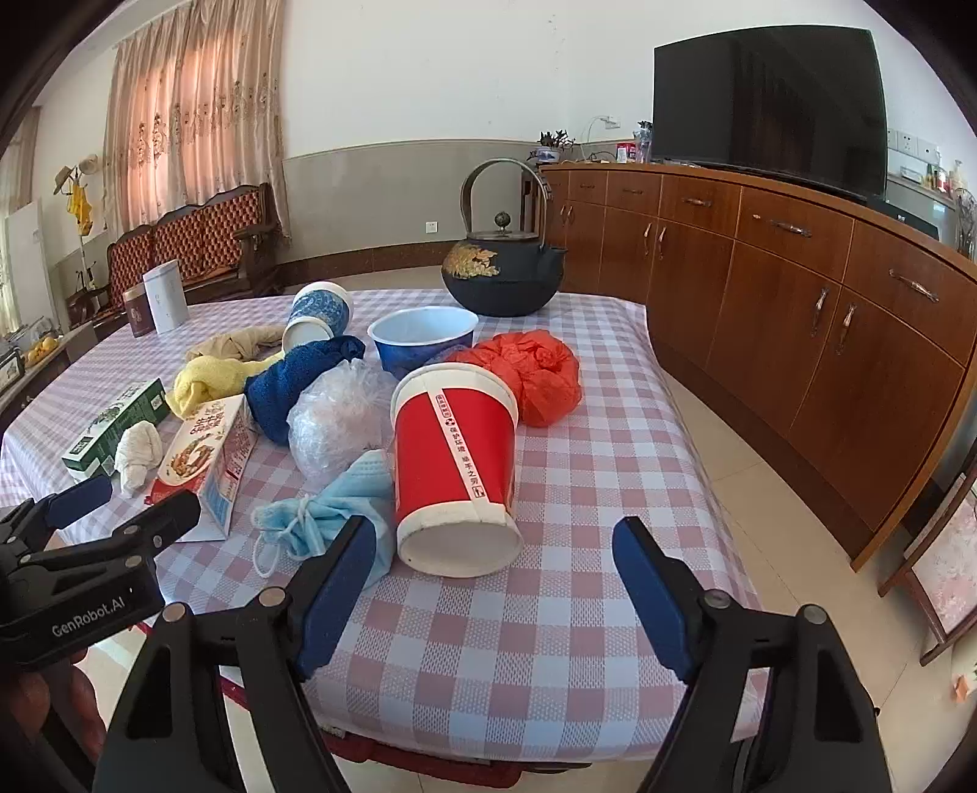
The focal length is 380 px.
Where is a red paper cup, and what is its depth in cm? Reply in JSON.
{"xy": [452, 414], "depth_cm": 15.8}
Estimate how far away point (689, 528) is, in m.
0.177
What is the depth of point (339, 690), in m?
0.115
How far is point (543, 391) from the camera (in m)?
0.237
